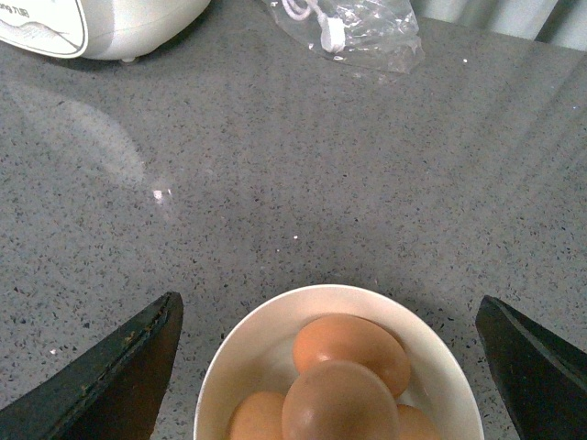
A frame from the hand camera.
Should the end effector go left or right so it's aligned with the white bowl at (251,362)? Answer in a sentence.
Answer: With the gripper as reference, the white bowl at (251,362) sits to the left.
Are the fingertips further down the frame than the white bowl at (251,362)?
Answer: No.
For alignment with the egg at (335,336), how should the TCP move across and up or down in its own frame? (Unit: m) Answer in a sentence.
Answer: To line the gripper up with the egg at (335,336) in its own frame, it should move 0.011 metres right and 0.063 metres down.
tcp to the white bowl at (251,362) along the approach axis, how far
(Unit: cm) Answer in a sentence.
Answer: Along where the gripper points, the separation between its tips and the white bowl at (251,362) is 4.4 centimetres.
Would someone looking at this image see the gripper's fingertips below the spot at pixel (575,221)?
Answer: Yes.
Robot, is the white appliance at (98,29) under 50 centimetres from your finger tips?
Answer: yes
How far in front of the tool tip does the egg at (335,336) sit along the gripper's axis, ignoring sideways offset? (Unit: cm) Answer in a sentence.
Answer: In the pointing direction, the distance still to close between the jaws and the egg at (335,336) is 4.7 centimetres.
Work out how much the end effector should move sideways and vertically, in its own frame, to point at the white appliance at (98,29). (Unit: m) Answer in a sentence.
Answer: The alignment correction needed for the white appliance at (98,29) in the gripper's own frame is 0.166 metres left and 0.060 metres up.
